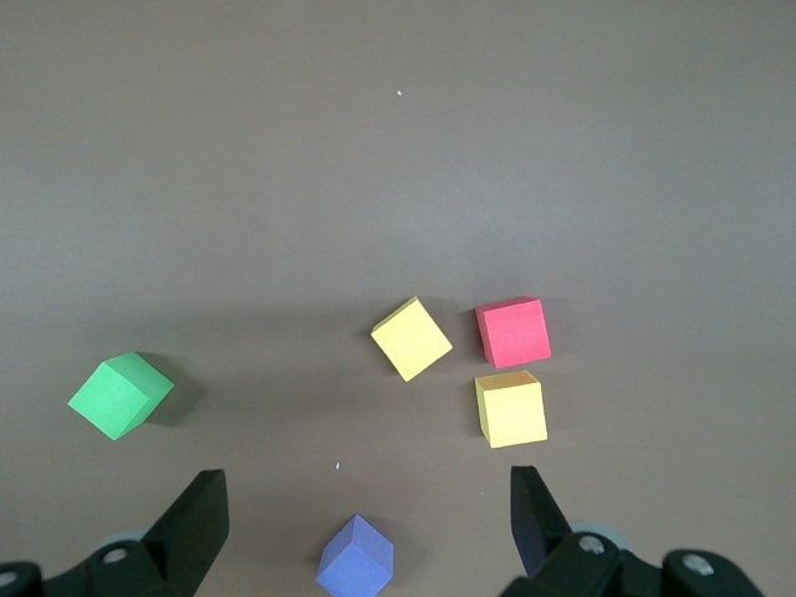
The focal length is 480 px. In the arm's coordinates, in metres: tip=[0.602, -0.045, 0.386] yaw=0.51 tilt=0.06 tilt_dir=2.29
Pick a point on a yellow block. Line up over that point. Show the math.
Yellow block: at (407, 335)
Spot straight below the gripper: (391, 340)
Error right in the picture: about 0.016 m
Error up in the picture: about 0.006 m
Picture right, in the arm's axes = (cos(yaw), sin(yaw)) = (cos(0.51), sin(0.51)) = (0.873, 0.488)
Picture up, in the arm's axes = (-sin(yaw), cos(yaw)) = (-0.488, 0.873)
Move = error right * picture right + error up * picture up = 0.016 * (0.873, 0.488) + 0.006 * (-0.488, 0.873) = (0.011, 0.013) m
Goal = tip + move = (0.602, -0.045) + (0.011, 0.013) = (0.613, -0.032) m
Length of the move = sqrt(0.011^2 + 0.013^2) = 0.017 m
Already lined up (within 0.02 m)? 0.017 < 0.02, so yes
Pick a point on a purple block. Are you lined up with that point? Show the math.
Purple block: at (355, 569)
Spot straight below the gripper: (391, 340)
Error right in the picture: about -0.042 m
Error up in the picture: about -0.246 m
Picture right, in the arm's axes = (cos(yaw), sin(yaw)) = (cos(0.51), sin(0.51)) = (0.873, 0.488)
Picture up, in the arm's axes = (-sin(yaw), cos(yaw)) = (-0.488, 0.873)
Move = error right * picture right + error up * picture up = -0.042 * (0.873, 0.488) + (-0.246) * (-0.488, 0.873) = (0.083, -0.235) m
Goal = tip + move = (0.602, -0.045) + (0.083, -0.235) = (0.685, -0.280) m
Length of the move = sqrt(0.083^2 + (-0.235)^2) = 0.249 m
Lined up (within 0.02 m)? 0.249 >= 0.02, so no
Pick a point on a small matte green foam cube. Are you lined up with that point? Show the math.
Small matte green foam cube: at (126, 388)
Spot straight below the gripper: (391, 340)
Error right in the picture: about -0.275 m
Error up in the picture: about -0.047 m
Picture right, in the arm's axes = (cos(yaw), sin(yaw)) = (cos(0.51), sin(0.51)) = (0.873, 0.488)
Picture up, in the arm's axes = (-sin(yaw), cos(yaw)) = (-0.488, 0.873)
Move = error right * picture right + error up * picture up = -0.275 * (0.873, 0.488) + (-0.047) * (-0.488, 0.873) = (-0.217, -0.175) m
Goal = tip + move = (0.602, -0.045) + (-0.217, -0.175) = (0.385, -0.220) m
Length of the move = sqrt((-0.217)^2 + (-0.175)^2) = 0.279 m
Lined up (within 0.02 m)? 0.279 >= 0.02, so no
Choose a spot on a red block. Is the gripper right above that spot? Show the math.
Red block: at (513, 326)
Spot straight below the gripper: (391, 340)
Error right in the picture: about 0.124 m
Error up in the picture: about 0.013 m
Picture right, in the arm's axes = (cos(yaw), sin(yaw)) = (cos(0.51), sin(0.51)) = (0.873, 0.488)
Picture up, in the arm's axes = (-sin(yaw), cos(yaw)) = (-0.488, 0.873)
Move = error right * picture right + error up * picture up = 0.124 * (0.873, 0.488) + 0.013 * (-0.488, 0.873) = (0.102, 0.072) m
Goal = tip + move = (0.602, -0.045) + (0.102, 0.072) = (0.704, 0.027) m
Length of the move = sqrt(0.102^2 + 0.072^2) = 0.125 m
Lined up (within 0.02 m)? 0.125 >= 0.02, so no
